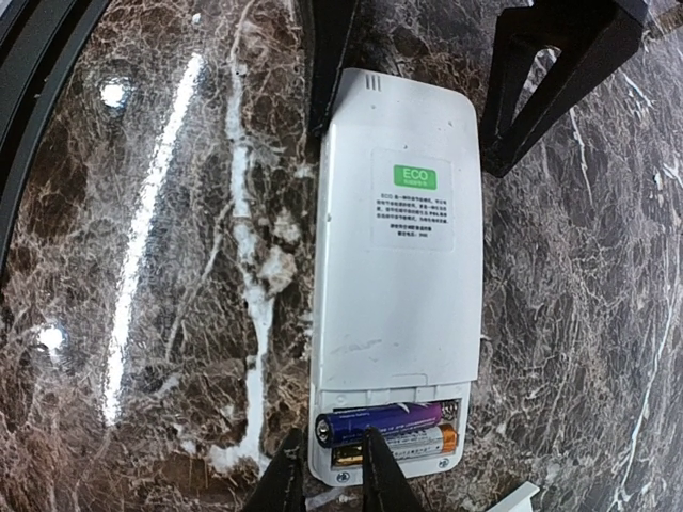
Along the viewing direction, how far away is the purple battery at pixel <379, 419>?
4.0 inches.
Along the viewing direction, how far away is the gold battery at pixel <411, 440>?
4.2 inches.
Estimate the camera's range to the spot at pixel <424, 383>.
4.2 inches.
